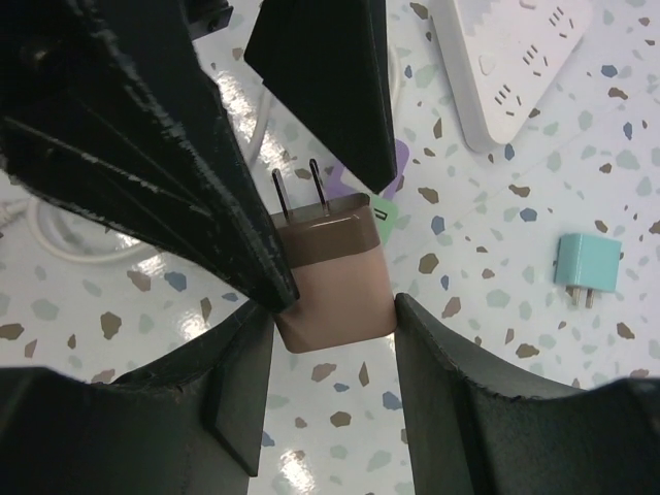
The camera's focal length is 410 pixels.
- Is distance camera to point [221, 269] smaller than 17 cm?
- yep
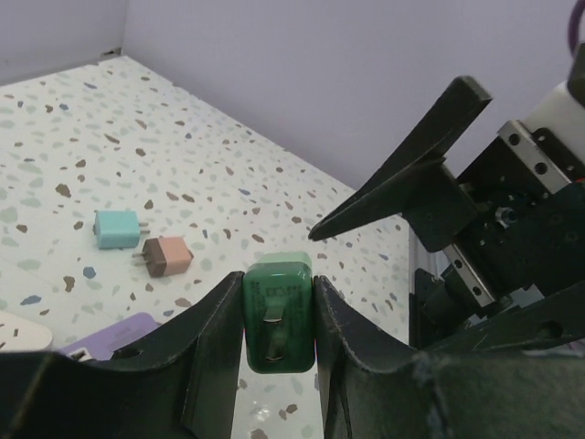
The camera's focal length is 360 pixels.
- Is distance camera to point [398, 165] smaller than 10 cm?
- nope
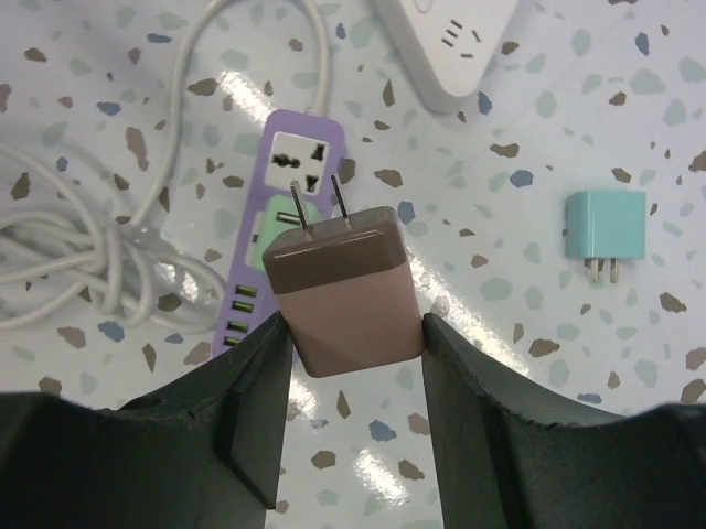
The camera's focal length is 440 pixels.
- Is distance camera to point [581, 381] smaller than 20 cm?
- nope
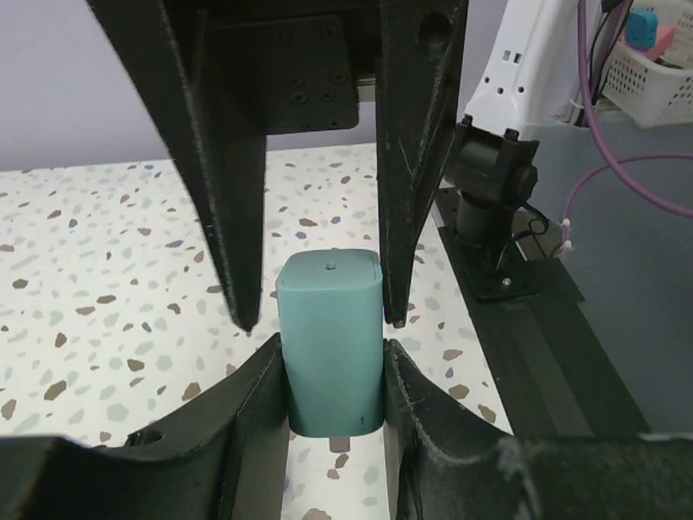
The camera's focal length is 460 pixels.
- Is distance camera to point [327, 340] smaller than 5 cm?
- nope
